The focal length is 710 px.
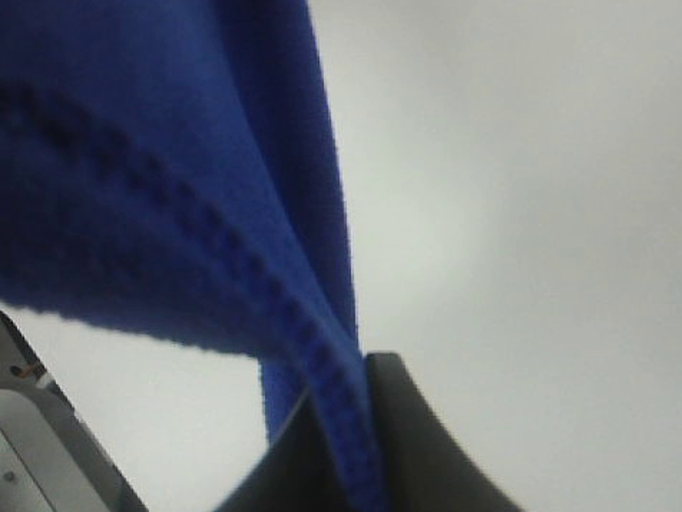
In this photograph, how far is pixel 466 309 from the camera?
335 mm

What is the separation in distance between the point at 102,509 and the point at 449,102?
1.296 ft

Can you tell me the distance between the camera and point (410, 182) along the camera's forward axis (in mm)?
353

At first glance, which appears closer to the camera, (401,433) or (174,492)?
(401,433)

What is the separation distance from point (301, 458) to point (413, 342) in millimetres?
261

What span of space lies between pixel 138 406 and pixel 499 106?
252mm

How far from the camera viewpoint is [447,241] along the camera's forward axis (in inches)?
13.46

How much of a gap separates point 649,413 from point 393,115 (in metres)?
0.181

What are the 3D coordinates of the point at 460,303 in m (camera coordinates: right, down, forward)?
(0.056, 0.022, 0.336)

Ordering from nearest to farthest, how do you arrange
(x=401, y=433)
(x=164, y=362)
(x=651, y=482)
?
(x=401, y=433), (x=651, y=482), (x=164, y=362)

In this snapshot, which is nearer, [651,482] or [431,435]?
[431,435]

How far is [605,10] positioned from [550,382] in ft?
0.565

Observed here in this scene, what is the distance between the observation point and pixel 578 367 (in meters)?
0.314

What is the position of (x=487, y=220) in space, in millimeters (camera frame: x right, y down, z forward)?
(69, -17, 336)

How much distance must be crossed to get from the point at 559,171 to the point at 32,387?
1.533 feet

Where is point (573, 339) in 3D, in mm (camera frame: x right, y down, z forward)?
(102, 36, 316)

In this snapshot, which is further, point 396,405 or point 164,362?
point 164,362

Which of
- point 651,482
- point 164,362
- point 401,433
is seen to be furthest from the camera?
point 164,362

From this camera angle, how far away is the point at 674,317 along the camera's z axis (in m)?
0.301

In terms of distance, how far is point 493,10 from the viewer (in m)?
0.349

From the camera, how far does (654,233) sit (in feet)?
1.009

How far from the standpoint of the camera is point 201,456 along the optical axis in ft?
1.257

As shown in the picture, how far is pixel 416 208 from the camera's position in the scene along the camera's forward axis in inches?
13.78
